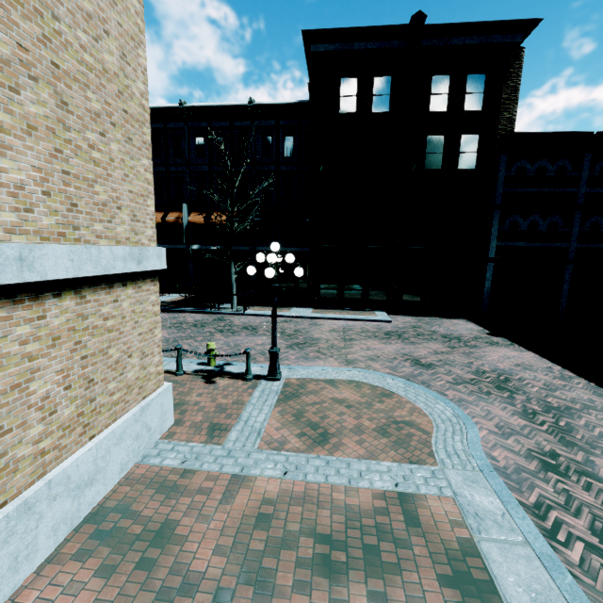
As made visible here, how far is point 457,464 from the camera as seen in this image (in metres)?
5.08

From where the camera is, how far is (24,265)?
306 centimetres

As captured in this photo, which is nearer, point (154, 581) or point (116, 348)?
point (154, 581)

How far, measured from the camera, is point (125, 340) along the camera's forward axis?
477 cm

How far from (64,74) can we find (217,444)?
5761 millimetres

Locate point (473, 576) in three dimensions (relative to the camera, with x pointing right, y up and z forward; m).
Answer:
(1.91, -3.06, 3.36)

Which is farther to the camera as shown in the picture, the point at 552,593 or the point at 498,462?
the point at 498,462

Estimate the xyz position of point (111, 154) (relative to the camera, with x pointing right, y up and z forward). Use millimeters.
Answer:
(-2716, 2096, 4312)

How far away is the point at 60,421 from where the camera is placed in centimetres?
368

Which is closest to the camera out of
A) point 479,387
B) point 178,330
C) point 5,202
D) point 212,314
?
point 5,202

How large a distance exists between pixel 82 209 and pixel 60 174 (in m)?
0.45

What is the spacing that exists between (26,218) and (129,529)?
12.7 feet

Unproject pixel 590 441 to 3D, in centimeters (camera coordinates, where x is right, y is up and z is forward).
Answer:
(581, -282, 607)

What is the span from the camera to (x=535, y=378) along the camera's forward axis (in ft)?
30.0

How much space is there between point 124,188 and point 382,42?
18.0m

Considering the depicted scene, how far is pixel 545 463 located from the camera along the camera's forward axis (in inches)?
213

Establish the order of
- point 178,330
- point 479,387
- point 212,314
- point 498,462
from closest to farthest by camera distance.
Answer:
1. point 498,462
2. point 479,387
3. point 178,330
4. point 212,314

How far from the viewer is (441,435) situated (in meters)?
5.96

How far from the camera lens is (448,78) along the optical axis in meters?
16.3

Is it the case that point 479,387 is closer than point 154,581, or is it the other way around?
point 154,581

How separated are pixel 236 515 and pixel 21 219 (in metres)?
4.33

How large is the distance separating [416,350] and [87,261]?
425 inches

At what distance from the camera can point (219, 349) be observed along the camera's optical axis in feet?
36.5
